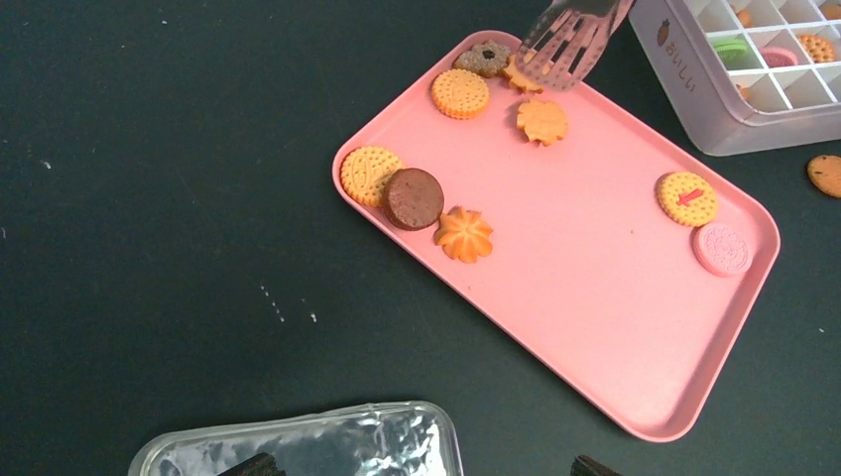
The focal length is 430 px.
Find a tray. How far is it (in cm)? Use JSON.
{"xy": [594, 287], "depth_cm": 31.4}
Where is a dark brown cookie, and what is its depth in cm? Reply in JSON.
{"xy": [413, 193], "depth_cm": 30.1}
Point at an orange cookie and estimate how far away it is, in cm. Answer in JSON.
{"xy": [459, 88], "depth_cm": 35.6}
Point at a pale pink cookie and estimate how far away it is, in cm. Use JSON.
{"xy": [722, 252], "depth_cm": 32.8}
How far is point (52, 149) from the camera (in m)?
0.32
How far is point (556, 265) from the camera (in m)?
0.32
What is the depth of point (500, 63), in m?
0.37
